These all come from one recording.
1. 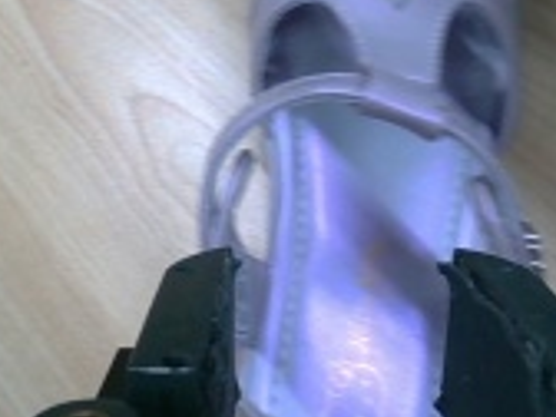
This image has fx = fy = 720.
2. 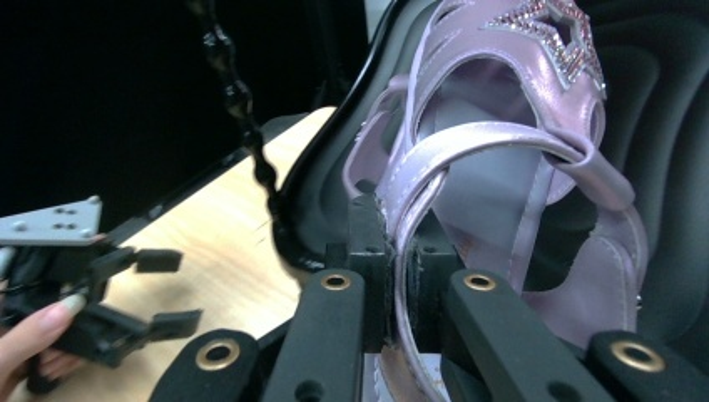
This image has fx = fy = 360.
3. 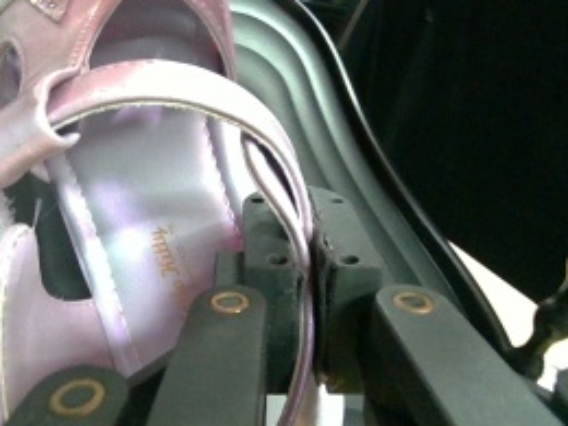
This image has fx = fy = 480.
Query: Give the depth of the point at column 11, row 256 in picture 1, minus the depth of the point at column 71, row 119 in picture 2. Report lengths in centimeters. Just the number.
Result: -77.7
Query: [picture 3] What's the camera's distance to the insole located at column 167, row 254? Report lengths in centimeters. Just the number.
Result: 12.2
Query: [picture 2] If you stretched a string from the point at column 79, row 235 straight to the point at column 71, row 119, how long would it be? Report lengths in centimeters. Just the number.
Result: 94.4
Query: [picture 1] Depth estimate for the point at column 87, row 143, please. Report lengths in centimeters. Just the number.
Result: 20.4
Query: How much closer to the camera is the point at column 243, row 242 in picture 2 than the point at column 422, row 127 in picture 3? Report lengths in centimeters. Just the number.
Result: 100.2
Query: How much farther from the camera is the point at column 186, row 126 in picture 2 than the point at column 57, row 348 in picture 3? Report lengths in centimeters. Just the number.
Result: 112.6
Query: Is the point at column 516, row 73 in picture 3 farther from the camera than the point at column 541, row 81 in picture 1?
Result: Yes.
